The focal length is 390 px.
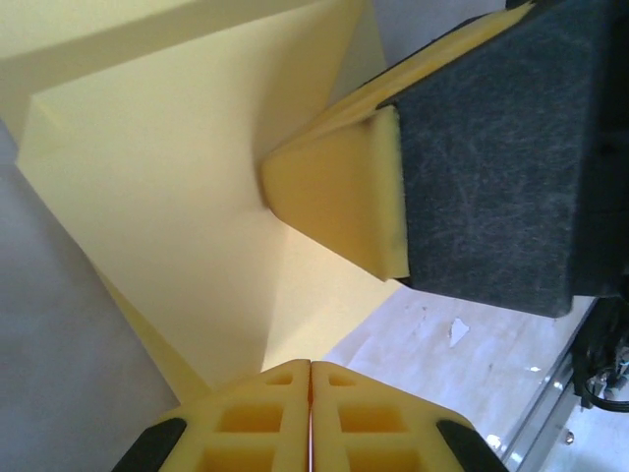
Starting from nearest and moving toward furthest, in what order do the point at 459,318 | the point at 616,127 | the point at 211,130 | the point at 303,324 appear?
the point at 616,127 → the point at 211,130 → the point at 303,324 → the point at 459,318

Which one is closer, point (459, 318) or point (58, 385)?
point (58, 385)

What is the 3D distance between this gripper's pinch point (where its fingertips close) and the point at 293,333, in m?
0.020

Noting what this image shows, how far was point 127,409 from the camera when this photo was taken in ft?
0.279

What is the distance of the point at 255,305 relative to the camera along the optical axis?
0.334ft

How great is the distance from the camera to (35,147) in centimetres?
6.8

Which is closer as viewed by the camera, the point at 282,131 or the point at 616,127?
the point at 616,127

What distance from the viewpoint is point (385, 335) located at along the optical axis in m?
0.139

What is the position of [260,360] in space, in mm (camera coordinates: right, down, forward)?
(-13, 33, 106)

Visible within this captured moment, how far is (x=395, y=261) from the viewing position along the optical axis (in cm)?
7.4

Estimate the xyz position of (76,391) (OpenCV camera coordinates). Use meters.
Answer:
(-0.047, 0.031, 0.078)

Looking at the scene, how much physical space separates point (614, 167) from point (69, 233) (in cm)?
10.1

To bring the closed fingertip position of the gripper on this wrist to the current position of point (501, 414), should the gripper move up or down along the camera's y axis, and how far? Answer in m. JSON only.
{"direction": "down", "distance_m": 0.064}

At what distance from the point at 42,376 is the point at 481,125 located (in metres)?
0.092

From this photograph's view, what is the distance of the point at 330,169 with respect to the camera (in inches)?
2.97

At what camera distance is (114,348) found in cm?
8.1

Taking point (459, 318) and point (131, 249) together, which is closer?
point (131, 249)

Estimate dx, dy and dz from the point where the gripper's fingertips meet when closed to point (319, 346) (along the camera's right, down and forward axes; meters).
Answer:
(0.003, -0.001, 0.025)

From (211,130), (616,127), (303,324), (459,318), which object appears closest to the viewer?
(616,127)

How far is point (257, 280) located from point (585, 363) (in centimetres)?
29.5

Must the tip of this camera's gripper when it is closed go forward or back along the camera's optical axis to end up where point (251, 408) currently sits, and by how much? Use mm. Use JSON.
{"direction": "back", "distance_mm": 21}

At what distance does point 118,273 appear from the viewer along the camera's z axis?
8.0 cm

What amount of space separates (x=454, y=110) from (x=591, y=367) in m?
0.325

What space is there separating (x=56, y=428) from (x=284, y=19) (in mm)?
104

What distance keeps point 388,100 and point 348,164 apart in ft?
0.043

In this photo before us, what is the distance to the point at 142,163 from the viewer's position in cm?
7.9

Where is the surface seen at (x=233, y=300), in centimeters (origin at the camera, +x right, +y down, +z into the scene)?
(-1.9, 1.5, 9.8)
